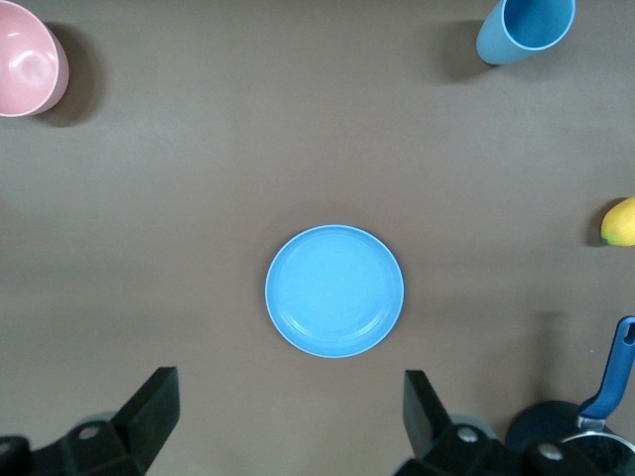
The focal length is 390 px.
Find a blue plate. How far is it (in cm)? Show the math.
Location: (333, 288)
Endpoints: (265, 291), (403, 291)
Apparent span = 403 − 265 = 138 px
Actual span ≈ 20.0 cm
Distance = focal length × actual span / apparent span = 390 × 20.0 / 138 = 56.5 cm
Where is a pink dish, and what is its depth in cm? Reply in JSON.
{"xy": [34, 63], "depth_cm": 51.7}
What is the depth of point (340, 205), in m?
0.55
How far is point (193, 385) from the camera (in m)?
0.60
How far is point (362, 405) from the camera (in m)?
0.60
